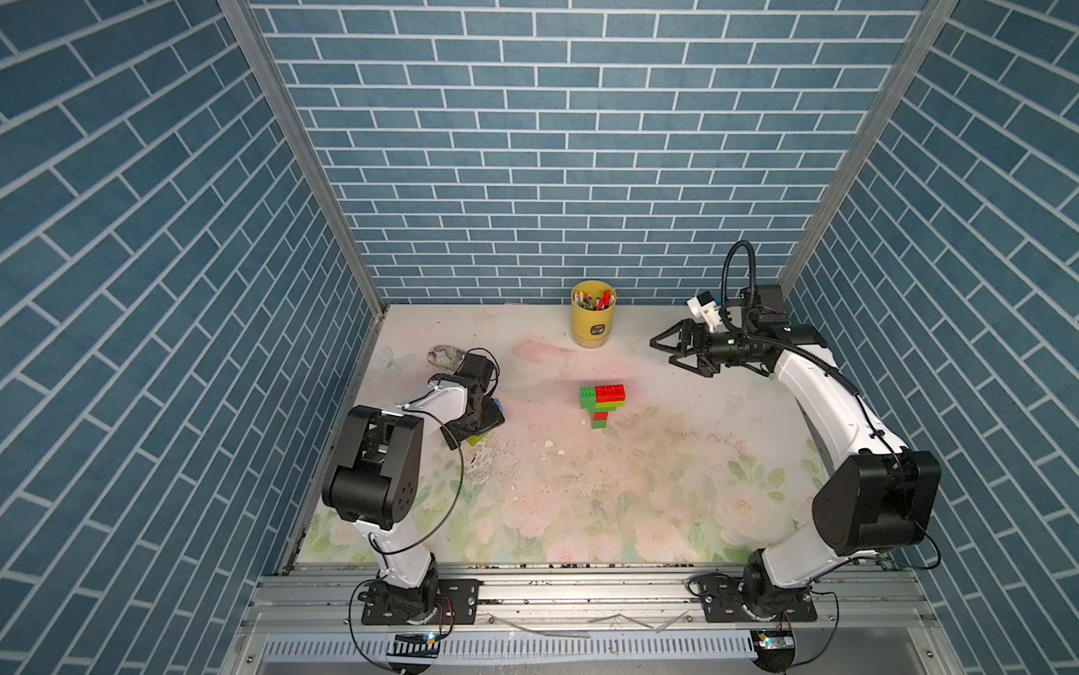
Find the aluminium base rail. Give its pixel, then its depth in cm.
(281, 600), 76.5 cm
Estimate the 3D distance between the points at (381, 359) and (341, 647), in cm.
63.6
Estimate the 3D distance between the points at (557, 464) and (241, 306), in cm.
68.0
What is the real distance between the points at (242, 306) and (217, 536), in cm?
38.4
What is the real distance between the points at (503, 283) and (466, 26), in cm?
61.0
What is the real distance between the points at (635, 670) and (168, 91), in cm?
113.7
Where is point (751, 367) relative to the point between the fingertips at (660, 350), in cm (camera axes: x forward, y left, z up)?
-12.5, -12.0, -2.6
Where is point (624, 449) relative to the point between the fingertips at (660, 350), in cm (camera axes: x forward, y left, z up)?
14.1, 4.9, -23.0
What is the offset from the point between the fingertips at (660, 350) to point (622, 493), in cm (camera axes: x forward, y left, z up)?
7.6, 6.3, -30.7
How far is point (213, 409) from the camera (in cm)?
67.1
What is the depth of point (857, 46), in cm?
76.8
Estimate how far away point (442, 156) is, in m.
0.922
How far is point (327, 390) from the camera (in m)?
1.007
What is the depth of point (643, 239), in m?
1.094
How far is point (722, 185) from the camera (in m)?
0.980
